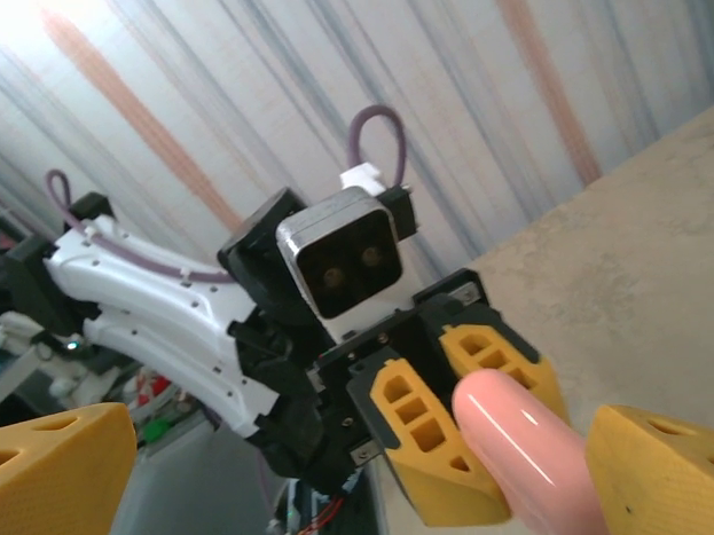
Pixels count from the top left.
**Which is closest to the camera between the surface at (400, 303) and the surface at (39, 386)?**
The surface at (400, 303)

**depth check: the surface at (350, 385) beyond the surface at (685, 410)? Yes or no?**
No

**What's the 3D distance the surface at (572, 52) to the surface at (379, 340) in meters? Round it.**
0.66m

